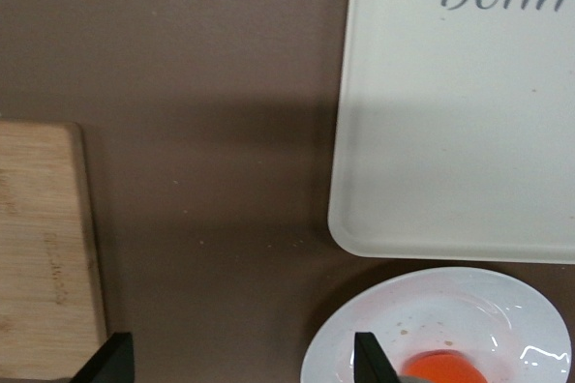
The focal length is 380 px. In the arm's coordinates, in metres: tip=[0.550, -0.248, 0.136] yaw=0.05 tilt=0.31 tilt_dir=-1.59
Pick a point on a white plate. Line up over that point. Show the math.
White plate: pixel (479, 312)
Where the gripper would land: (258, 206)
Gap right in the image ≈ 0.190 m
Gap up in the image ≈ -0.099 m
Image right, in the arm's axes = (cos(yaw), sin(yaw)) = (cos(0.05), sin(0.05)) = (0.999, 0.050)
Image up, in the arm's axes = (-sin(yaw), cos(yaw)) = (-0.050, 0.999)
Move = gap right × image right + gap up × image up = 0.190 × (0.999, 0.050) + (-0.099) × (-0.050, 0.999) = (0.195, -0.089) m
New position = tip + move = (0.550, -0.248) + (0.195, -0.089) = (0.745, -0.337) m
Distance to move = √(0.195² + (-0.089)²) = 0.214 m
Lined up already (within 0.02 m)? 0.214 ≥ 0.02, so no
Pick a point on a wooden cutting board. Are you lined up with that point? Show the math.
Wooden cutting board: pixel (29, 315)
Where the gripper would land: (258, 206)
Gap right in the image ≈ -0.199 m
Gap up in the image ≈ -0.093 m
Image right, in the arm's axes = (cos(yaw), sin(yaw)) = (cos(0.05), sin(0.05)) = (0.999, 0.050)
Image up, in the arm's axes = (-sin(yaw), cos(yaw)) = (-0.050, 0.999)
Move = gap right × image right + gap up × image up = -0.199 × (0.999, 0.050) + (-0.093) × (-0.050, 0.999) = (-0.194, -0.103) m
New position = tip + move = (0.550, -0.248) + (-0.194, -0.103) = (0.356, -0.351) m
Distance to move = √((-0.194)² + (-0.103)²) = 0.220 m
Lined up (within 0.02 m)? 0.220 ≥ 0.02, so no
